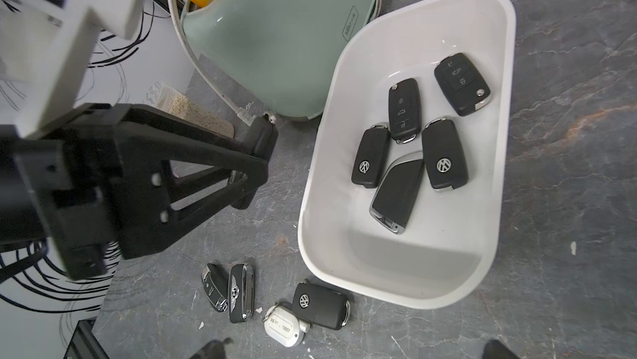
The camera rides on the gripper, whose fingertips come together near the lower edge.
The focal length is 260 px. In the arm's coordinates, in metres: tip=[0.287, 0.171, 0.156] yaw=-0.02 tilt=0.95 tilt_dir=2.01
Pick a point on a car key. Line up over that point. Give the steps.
Car key: at (460, 80)
Spot straight below the gripper: (452, 322)
Offset right in the picture: about 0.035 m
Offset up in the picture: about 0.201 m
Picture right, in the arm's axes = (cos(yaw), sin(yaw)) = (cos(-0.02), sin(-0.02)) = (1.000, -0.020)
Picture up, in the arm's axes = (-sin(yaw), cos(yaw)) = (0.020, 1.000)
Move = offset right * picture right + offset up * picture up = 0.035 * (1.000, -0.020) + 0.201 * (0.020, 1.000) = (0.039, 0.200) m
Goal = tip + move = (0.287, 0.171) + (0.039, 0.200) = (0.326, 0.371) m
Distance to move = sqrt(0.039^2 + 0.200^2) = 0.204 m
Lined up before moving (within 0.02 m)? 0.204 >= 0.02, so no
